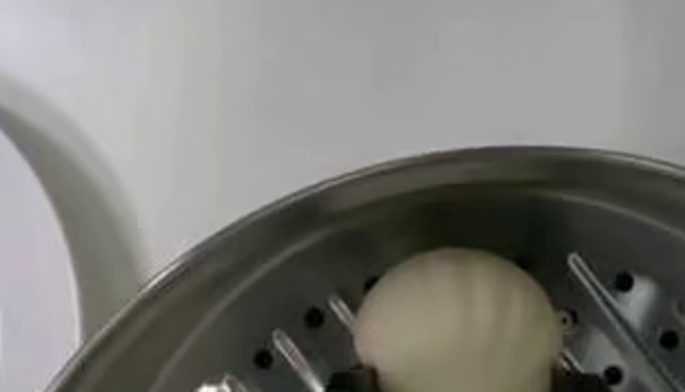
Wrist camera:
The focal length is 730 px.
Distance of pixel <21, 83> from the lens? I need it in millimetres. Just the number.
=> 427
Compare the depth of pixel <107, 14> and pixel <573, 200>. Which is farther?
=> pixel <107, 14>
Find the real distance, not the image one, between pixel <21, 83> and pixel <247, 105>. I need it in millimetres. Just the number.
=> 127
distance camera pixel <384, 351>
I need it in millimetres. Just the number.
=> 226
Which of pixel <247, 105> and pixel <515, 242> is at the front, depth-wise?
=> pixel <515, 242>
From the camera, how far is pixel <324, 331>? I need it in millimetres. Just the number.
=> 250
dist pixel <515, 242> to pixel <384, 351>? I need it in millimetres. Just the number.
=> 59
